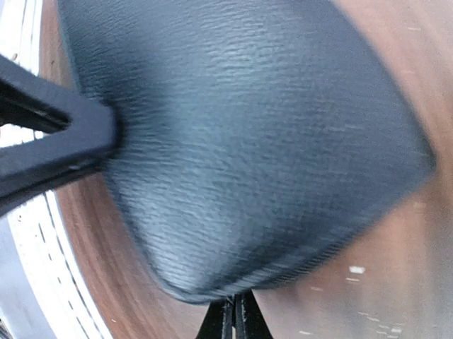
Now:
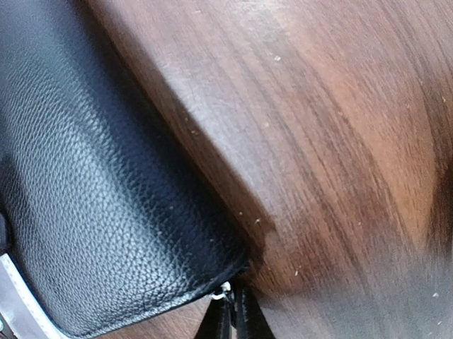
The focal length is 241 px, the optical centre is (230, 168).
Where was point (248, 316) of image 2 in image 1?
on the gripper
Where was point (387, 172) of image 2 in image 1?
out of view
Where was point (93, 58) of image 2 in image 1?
out of view
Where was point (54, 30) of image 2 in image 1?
out of view
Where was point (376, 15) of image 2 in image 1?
out of view
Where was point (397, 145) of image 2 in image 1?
out of view
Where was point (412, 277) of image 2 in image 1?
out of view
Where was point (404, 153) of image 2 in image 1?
out of view
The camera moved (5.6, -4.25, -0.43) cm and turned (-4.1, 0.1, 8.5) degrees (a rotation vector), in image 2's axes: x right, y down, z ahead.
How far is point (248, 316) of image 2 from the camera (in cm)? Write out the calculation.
Match in image 1: it moves with the camera, so can't triangulate
Depth by eye ≈ 6.7 cm
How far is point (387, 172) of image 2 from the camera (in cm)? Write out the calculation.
Match in image 1: out of view, so can't triangulate
Depth by eye ≈ 6.8 cm
